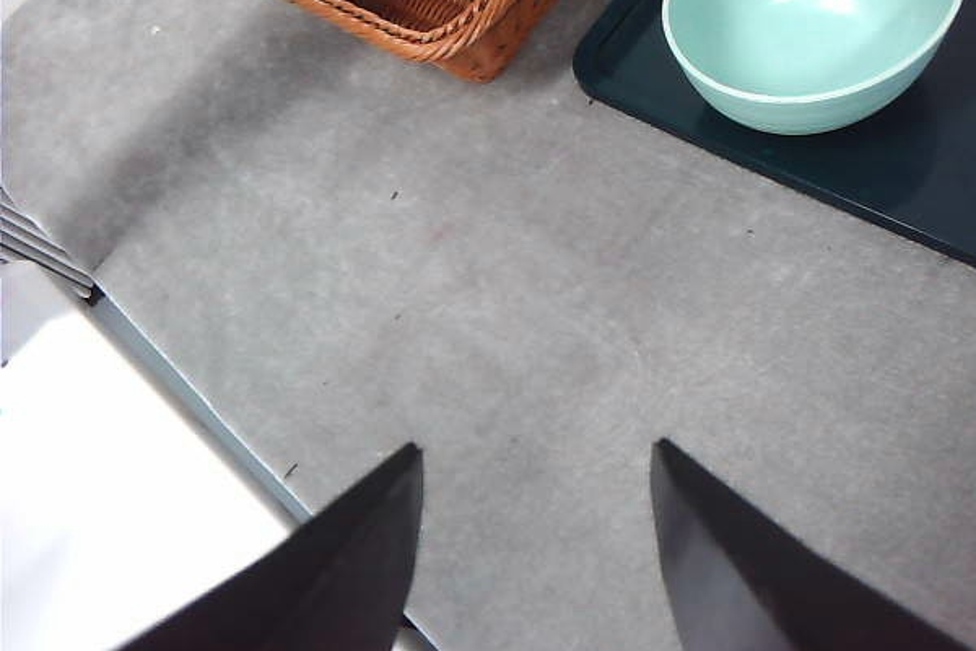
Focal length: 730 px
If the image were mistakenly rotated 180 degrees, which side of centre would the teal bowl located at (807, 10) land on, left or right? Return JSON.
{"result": "left"}

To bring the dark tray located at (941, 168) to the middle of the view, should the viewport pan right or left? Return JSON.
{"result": "right"}

